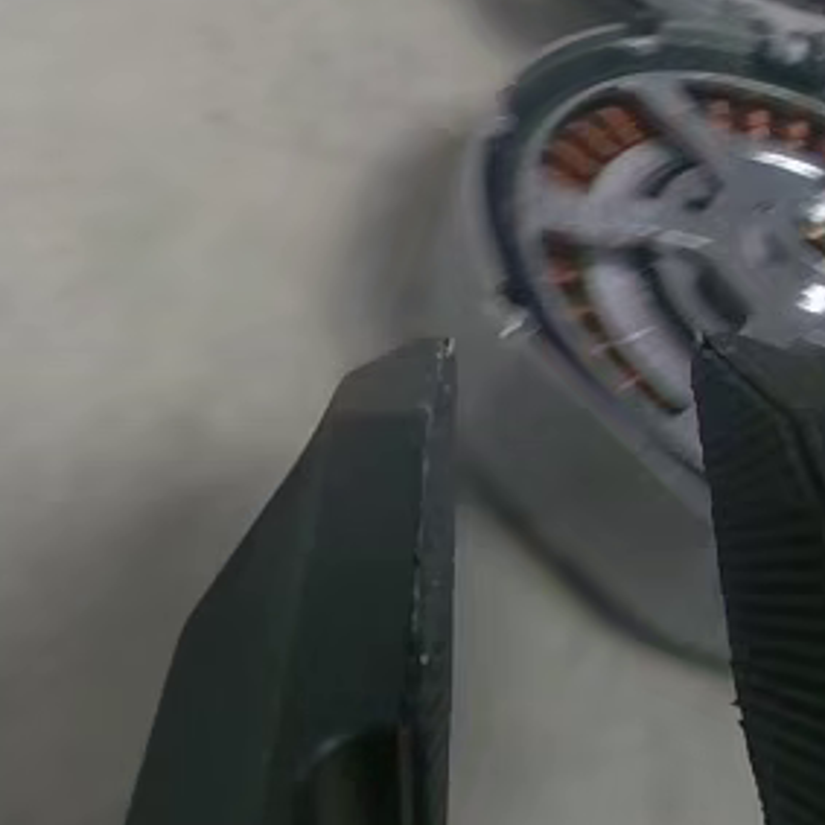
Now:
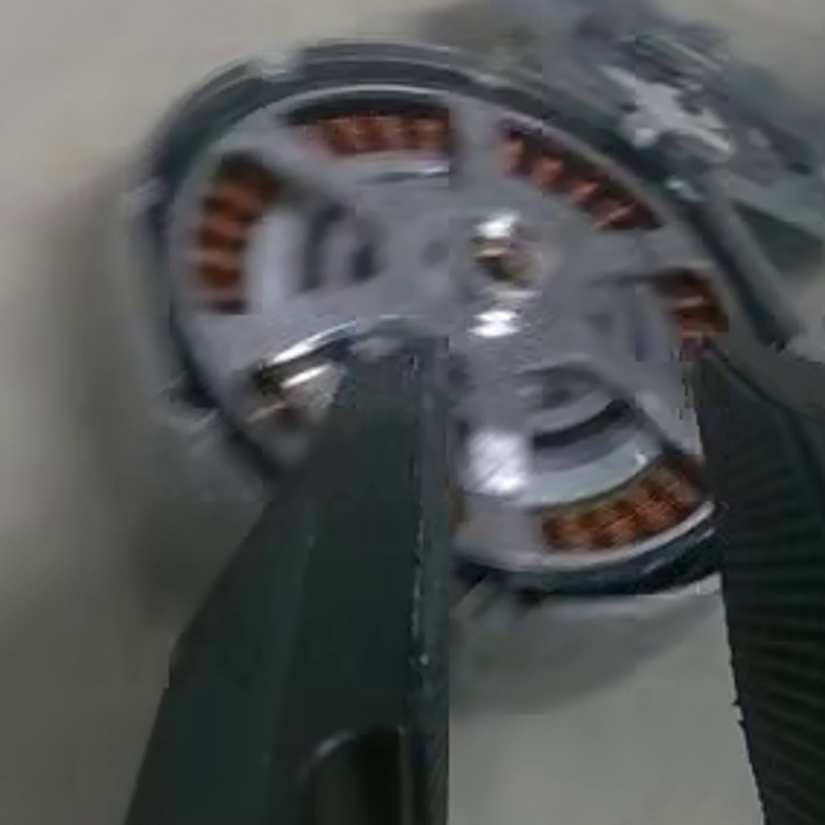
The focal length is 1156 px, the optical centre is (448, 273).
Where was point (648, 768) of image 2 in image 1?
out of view
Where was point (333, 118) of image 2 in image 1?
moved
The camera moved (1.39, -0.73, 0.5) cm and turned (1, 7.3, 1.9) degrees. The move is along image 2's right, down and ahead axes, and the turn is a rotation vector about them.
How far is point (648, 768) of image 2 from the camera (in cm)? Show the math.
Same point in image 1: out of view, so can't triangulate
Estimated depth ≈ 11.9 cm
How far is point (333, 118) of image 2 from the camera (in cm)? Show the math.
Same point in image 1: it moved, so can't triangulate
Estimated depth ≈ 14.8 cm
